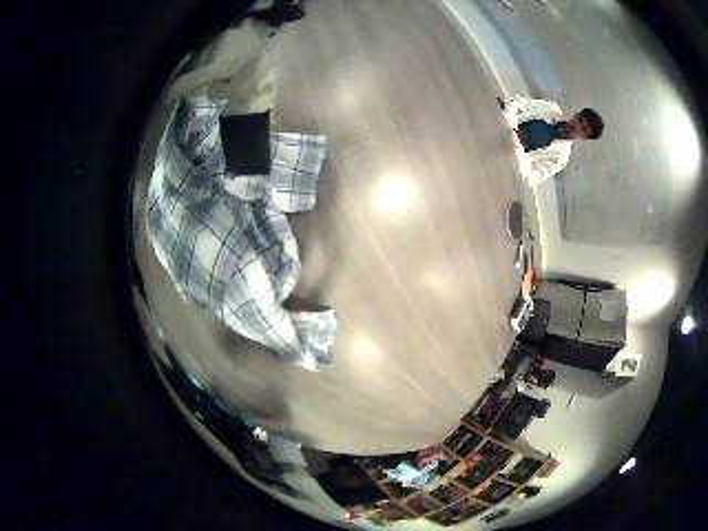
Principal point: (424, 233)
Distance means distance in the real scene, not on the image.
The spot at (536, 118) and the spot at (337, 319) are 1.377 metres apart.
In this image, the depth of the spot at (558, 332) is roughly 1.254 metres.
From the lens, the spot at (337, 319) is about 0.215 metres away.
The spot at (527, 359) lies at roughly 1.623 metres from the camera.
